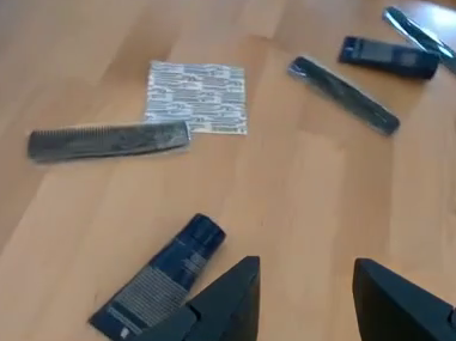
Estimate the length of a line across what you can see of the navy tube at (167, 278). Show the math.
Actual size ≈ 10.2 cm
Endpoints: (108, 337), (219, 228)
Size in pixels = √((219 - 108)² + (337 - 228)²) = 156 px
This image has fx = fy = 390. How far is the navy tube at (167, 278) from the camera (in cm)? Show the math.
Distance = focal length · actual size / size in pixels = 390 · 10.2 / 156 = 25.5 cm
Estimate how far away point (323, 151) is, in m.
0.36
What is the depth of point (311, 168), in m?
0.35
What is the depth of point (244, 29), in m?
0.42
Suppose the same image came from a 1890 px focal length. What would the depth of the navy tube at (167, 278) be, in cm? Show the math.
Distance = focal length · actual size / size in pixels = 1890 · 10.2 / 156 = 123.6 cm
